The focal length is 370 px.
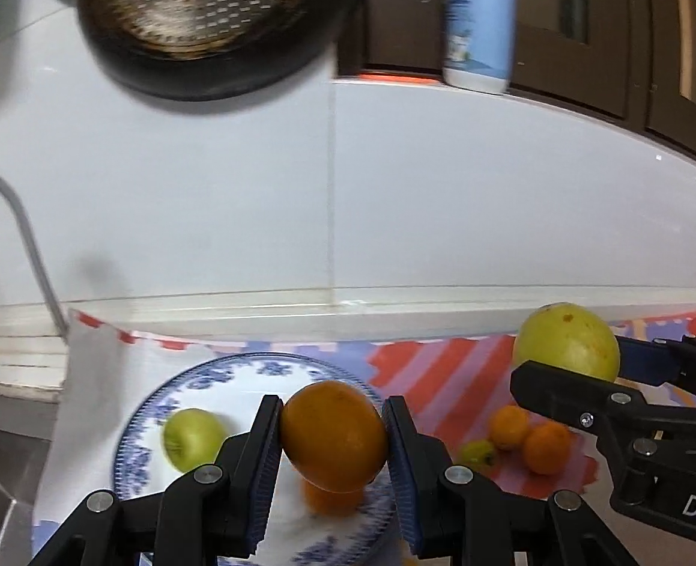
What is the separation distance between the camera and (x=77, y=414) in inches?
8.77

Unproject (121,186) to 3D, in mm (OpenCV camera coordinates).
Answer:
(-198, -89, 273)

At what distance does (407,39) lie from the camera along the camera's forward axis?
299 millimetres

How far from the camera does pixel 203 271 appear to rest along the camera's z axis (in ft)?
1.07

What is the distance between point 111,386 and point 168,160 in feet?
0.66

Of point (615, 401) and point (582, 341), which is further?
point (582, 341)

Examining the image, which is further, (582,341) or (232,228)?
(232,228)

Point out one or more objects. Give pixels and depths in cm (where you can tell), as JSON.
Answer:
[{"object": "small green apple", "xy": [193, 439], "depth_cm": 21.5}, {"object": "small green fruit", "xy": [478, 452], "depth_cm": 23.2}, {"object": "blue-patterned white plate", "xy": [337, 556], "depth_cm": 17.7}, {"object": "pump bottle", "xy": [481, 6]}, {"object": "curved tap", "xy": [29, 234], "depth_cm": 18.8}]

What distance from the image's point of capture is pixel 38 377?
29.9cm

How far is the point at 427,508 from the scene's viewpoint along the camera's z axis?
0.234 ft

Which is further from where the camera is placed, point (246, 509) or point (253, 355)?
point (253, 355)

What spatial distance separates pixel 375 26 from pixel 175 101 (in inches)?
7.70

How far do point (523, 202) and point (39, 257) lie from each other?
0.41m

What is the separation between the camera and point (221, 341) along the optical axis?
0.34m

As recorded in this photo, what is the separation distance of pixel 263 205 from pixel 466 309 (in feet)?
0.72

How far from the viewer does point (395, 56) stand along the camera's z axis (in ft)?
1.01

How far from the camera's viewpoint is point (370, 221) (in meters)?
0.32

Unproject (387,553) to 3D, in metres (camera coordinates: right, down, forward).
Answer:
(0.027, 0.171, 0.188)
